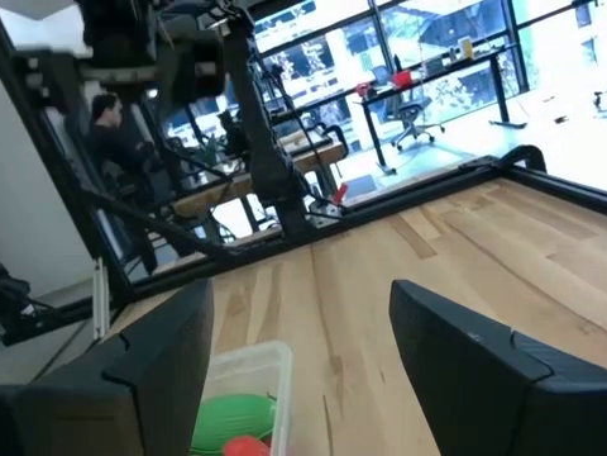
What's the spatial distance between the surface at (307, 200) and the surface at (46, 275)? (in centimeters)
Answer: around 361.5 cm
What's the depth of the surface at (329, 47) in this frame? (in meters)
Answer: around 3.520 m
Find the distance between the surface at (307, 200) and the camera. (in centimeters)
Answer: around 78.6 cm
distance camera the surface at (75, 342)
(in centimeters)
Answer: around 75.3 cm
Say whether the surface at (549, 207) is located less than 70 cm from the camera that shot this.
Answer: yes
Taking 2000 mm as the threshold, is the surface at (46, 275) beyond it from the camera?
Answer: yes
